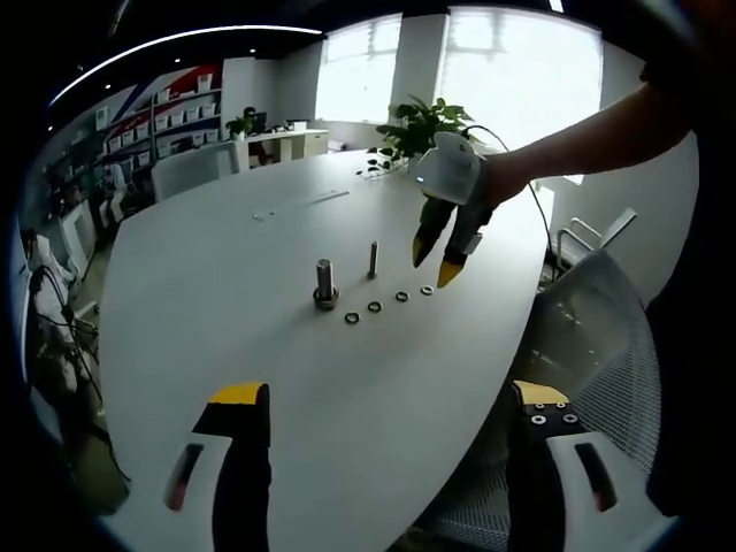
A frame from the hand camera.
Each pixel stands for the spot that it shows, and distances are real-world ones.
(1) Find the distance between point x=383, y=305 and point x=254, y=137.
Solution: Approx. 136.3 inches
(2) Distance from camera to point x=446, y=93: does it exceed 40 inches?
Solution: Yes
(3) For my depth test, please say which of point x=492, y=303 and point x=480, y=462 is the farther object.
Solution: Point x=492, y=303
(4) What's the range from the camera to point x=419, y=248?
Solution: Approx. 13.9 inches
